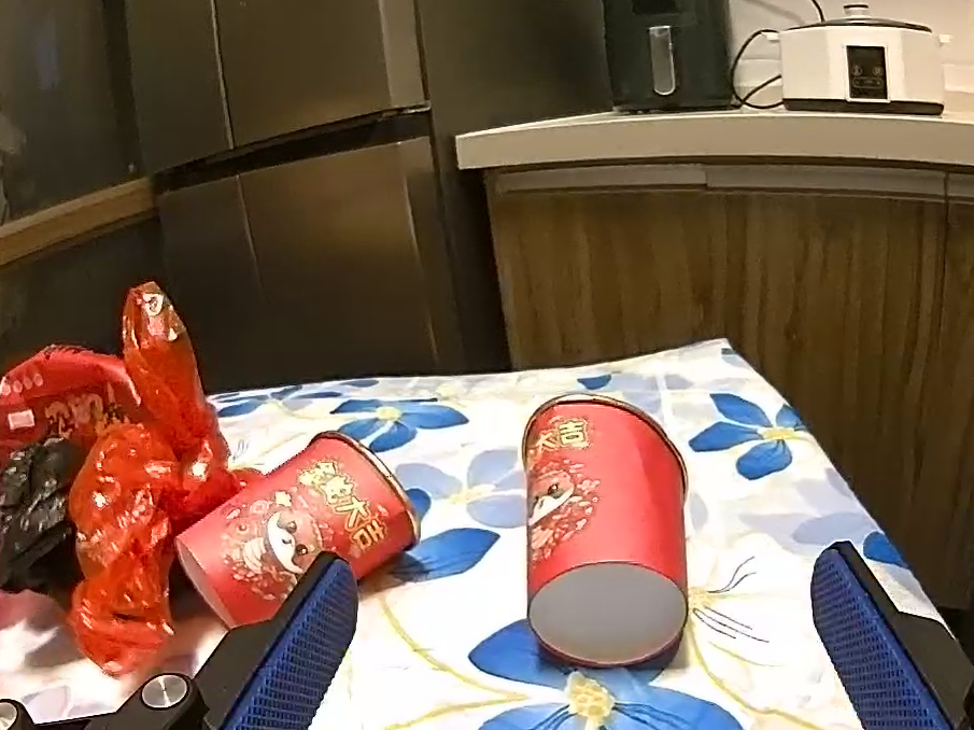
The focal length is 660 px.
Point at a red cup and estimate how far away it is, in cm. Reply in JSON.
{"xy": [603, 531], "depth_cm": 20.2}
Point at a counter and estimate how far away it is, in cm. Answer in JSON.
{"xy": [915, 143], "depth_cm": 61.6}
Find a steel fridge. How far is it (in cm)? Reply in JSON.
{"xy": [336, 25], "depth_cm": 72.9}
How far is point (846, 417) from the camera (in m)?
0.81
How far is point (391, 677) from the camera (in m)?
0.21
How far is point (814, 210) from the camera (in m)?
0.72
